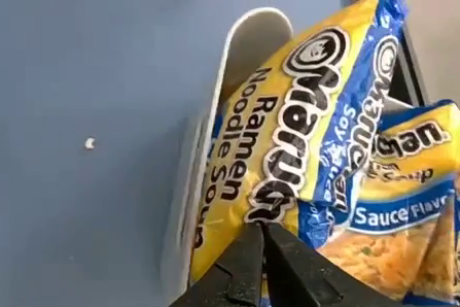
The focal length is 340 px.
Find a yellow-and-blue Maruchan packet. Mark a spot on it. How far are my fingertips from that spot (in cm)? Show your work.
Where the fingertips would meet: at (268, 242), depth ≈ 10.9 cm
Yellow-and-blue Maruchan packet: at (293, 144), depth ≈ 10.9 cm
Ahead = object depth - fingertip depth = 10.9 - 10.9 = 0.0 cm
Right of the fingertips ≈ 0.8 cm
Down from the fingertips ≈ -3.2 cm
Total distance = √(ahead² + right² + down²) = √(0.0² + 0.8² + (-3.2)²) = 3.3 cm
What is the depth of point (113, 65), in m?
0.189
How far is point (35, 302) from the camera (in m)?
0.161
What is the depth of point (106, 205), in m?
0.179
